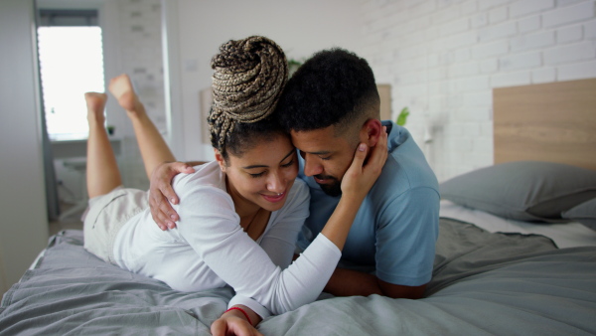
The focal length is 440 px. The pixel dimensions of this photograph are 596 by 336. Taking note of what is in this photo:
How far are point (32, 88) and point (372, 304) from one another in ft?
8.29

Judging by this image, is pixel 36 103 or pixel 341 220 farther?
pixel 36 103

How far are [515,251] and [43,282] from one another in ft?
4.51

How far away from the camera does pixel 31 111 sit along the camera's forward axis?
2.62 meters

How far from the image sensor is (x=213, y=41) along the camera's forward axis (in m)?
4.01

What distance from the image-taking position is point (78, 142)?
3.92 meters

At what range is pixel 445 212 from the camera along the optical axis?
2.18 m

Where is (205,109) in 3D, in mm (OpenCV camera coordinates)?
(-828, -518, 3943)

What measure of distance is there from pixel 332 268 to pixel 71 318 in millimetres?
563

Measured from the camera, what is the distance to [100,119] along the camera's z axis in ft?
7.02

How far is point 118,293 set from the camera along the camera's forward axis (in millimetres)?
1103

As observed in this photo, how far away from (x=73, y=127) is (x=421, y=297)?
3.58 m

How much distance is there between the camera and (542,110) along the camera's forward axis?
7.68 ft

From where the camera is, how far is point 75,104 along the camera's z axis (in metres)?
3.79

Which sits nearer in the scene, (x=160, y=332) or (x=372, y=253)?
(x=160, y=332)

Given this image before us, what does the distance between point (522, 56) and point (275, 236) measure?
1996 mm

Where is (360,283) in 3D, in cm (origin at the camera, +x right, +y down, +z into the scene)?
(16, 30, 116)

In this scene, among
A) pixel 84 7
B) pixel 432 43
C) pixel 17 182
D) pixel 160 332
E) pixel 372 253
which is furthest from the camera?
pixel 84 7

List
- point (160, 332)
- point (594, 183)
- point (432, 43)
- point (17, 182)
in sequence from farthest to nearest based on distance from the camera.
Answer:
point (432, 43) > point (17, 182) > point (594, 183) > point (160, 332)

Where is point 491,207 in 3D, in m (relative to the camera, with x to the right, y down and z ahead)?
(0.89, 0.18, 2.03)

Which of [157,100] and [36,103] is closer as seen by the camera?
[36,103]

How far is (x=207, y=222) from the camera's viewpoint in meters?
1.02

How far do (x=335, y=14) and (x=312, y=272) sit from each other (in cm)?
373
